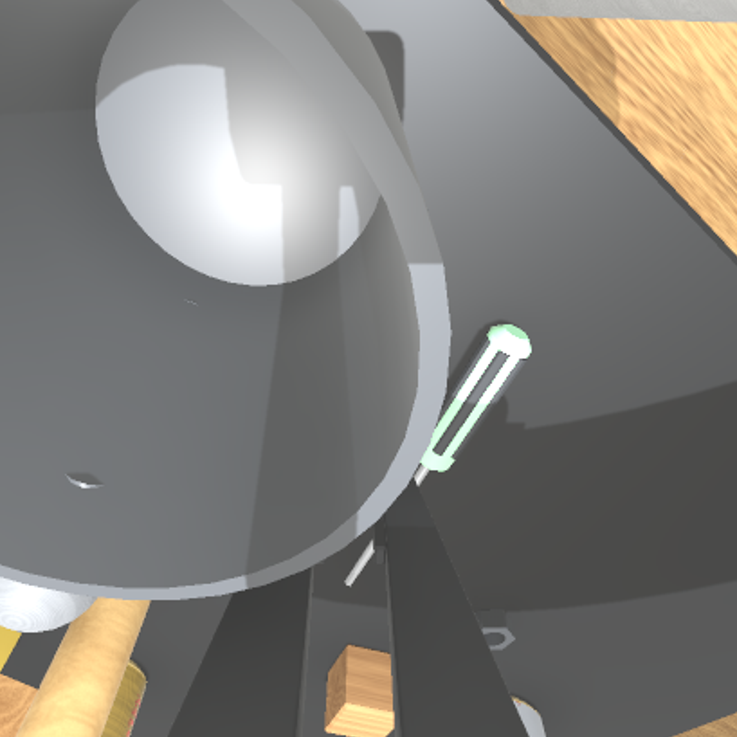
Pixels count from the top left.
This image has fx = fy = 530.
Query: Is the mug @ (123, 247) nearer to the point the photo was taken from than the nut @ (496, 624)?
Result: yes
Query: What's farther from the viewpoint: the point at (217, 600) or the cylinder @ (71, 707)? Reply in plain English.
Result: My answer is the point at (217, 600).
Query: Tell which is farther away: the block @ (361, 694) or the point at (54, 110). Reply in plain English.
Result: The farther one is the block @ (361, 694).
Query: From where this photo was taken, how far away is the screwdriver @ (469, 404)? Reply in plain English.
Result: 17.4 cm, roughly.
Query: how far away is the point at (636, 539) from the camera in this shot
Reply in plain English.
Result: The camera is 23.2 cm from the point at (636, 539).
